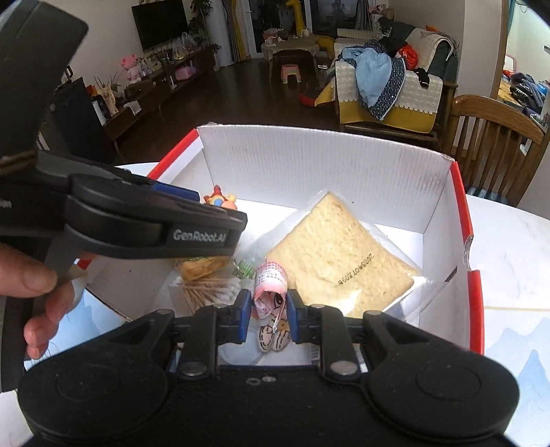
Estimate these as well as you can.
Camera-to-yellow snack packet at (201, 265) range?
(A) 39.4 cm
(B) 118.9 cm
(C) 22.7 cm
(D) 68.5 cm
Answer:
(C)
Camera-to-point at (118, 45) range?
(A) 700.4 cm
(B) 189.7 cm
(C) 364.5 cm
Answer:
(B)
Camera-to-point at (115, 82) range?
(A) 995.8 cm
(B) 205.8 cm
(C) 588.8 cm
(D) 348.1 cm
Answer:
(B)
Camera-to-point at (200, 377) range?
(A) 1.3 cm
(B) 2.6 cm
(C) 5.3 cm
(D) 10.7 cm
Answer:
(C)
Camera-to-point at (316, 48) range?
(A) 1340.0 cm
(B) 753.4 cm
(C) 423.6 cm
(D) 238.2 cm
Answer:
(D)
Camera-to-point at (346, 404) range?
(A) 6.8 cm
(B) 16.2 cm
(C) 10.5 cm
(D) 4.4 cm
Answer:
(D)
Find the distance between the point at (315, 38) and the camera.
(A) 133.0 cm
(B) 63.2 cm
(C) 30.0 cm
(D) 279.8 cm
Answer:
(D)
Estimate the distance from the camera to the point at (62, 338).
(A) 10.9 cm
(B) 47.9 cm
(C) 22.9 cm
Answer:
(C)
